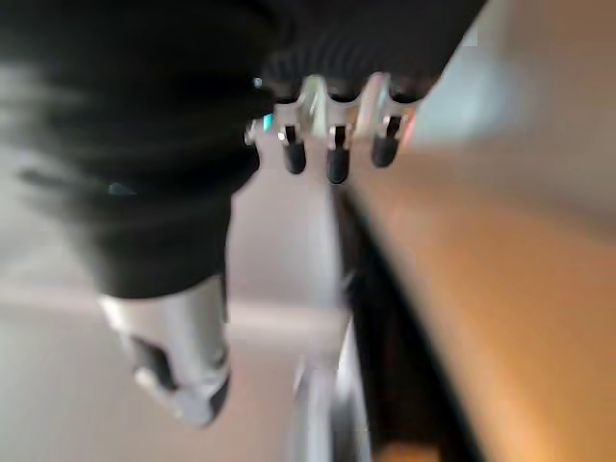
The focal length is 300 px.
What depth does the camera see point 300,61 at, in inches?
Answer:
3.3 in.
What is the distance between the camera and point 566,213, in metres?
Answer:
0.261 m.
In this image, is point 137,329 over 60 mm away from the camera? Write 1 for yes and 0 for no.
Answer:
1
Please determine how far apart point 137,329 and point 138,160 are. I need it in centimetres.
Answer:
5.4 cm.
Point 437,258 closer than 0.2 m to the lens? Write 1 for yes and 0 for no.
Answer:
0
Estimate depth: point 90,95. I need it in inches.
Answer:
2.2 in.
